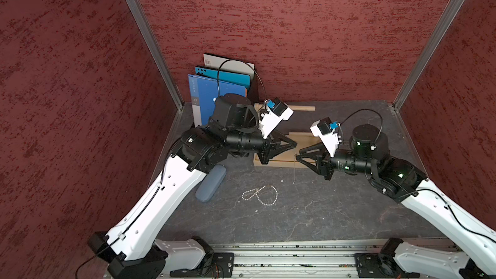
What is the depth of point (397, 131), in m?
1.145
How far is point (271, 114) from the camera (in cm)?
50.5
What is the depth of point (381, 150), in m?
0.479
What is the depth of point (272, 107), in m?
0.508
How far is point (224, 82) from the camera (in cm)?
88.4
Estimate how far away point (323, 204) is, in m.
0.893
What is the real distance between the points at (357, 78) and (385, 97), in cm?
23.4
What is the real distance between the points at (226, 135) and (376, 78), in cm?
94.9
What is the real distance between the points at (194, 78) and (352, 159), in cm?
67.5
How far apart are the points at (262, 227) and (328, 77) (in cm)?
74.7
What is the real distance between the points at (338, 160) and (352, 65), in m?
0.670
